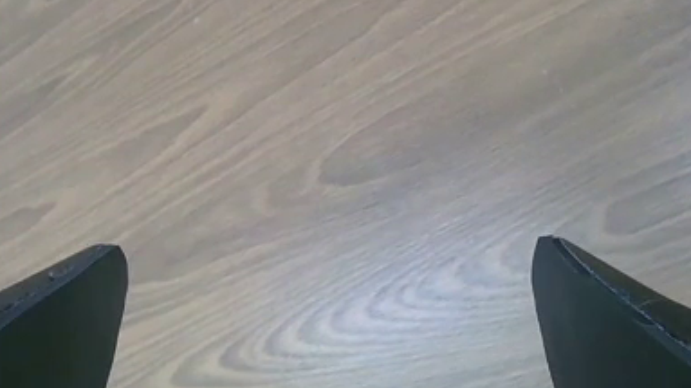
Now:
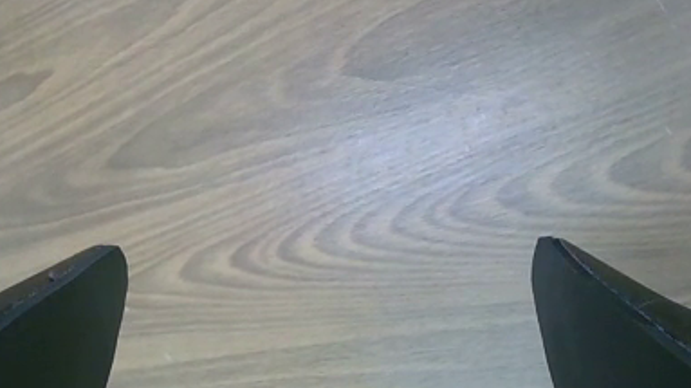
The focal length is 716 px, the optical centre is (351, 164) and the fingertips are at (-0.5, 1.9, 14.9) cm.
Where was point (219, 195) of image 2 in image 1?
[209, 301]
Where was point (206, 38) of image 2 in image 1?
[199, 162]
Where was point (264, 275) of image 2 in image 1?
[251, 371]
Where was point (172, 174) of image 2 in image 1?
[166, 286]
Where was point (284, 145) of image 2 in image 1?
[268, 249]
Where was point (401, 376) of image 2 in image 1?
out of view
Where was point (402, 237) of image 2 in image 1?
[375, 320]
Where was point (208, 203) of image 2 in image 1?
[199, 308]
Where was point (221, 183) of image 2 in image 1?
[211, 289]
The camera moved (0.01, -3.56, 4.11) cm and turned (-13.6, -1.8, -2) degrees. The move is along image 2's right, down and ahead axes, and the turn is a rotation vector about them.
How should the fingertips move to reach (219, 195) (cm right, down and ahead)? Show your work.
Same point in image 1: (209, 301)
Lens distortion: small
With the camera's turn undone = (209, 301) rotated by (13.6, 1.8, 2) degrees = (233, 125)
Parallax in y = 125 − 195 = -70 px
Pixels from centre = 125 − 164 = -39 px
Depth = (focal length × move down − pixels from centre × move ahead) / parallax = (716 × (-3.56) − (-39) × 4.11) / (-70) = (-2548.96 − (-160.29)) / (-70) = -2388.67 / (-70) = 34.1 cm
Right of the camera = (x − centre x) × depth / focal length = (219 − 351) × 34.1 / 716 = -6.3 cm
Down from the camera = (y − centre y) × depth / focal length = (195 − 164) × 34.1 / 716 = 1.5 cm
From the fingertips = (right, down, depth) − fingertips = (-6.3, 1.5, 34.1) − (-0.5, 1.9, 14.9) = (-5.8, -0.4, 19.2) cm
Would the fingertips close on that exact spot? no
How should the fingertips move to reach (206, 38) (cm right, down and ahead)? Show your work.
Same point in image 1: (199, 162)
Lens distortion: small
With the camera's turn undone = (199, 162) rotated by (13.6, 1.8, 2) degrees = (221, -16)
Parallax in y = -16 − 38 = -54 px
Pixels from centre = -16 − 164 = -180 px
Depth = (focal length × move down − pixels from centre × move ahead) / parallax = (716 × (-3.56) − (-180) × 4.11) / (-54) = (-2548.96 − (-739.8)) / (-54) = -1809.16 / (-54) = 33.5 cm
Right of the camera = (x − centre x) × depth / focal length = (206 − 351) × 33.5 / 716 = -6.8 cm
Down from the camera = (y − centre y) × depth / focal length = (38 − 164) × 33.5 / 716 = -5.9 cm
From the fingertips = (right, down, depth) − fingertips = (-6.8, -5.9, 33.5) − (-0.5, 1.9, 14.9) = (-6.3, -7.8, 18.6) cm
Would the fingertips close on that exact spot? no
